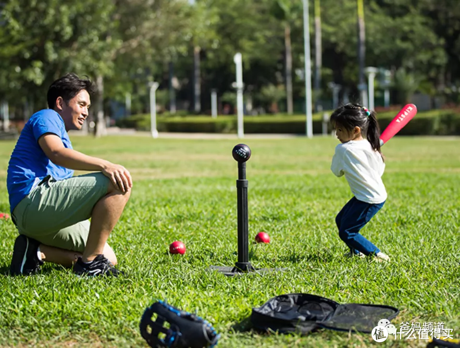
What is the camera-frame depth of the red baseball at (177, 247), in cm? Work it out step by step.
Edges: (169, 247), (185, 247)
Real span across the view ≈ 13.7 cm
Span in pixels = 185 - 169 = 16 px
Focal length ≈ 630 px
Distance = focal length × real span / span in pixels = 630 × 13.7 / 16 = 539.4 cm
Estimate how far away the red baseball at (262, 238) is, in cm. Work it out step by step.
Edges: (254, 238), (270, 238)
Real span across the view ≈ 13.7 cm
Span in pixels = 270 - 254 = 16 px
Distance = focal length × real span / span in pixels = 630 × 13.7 / 16 = 539.4 cm
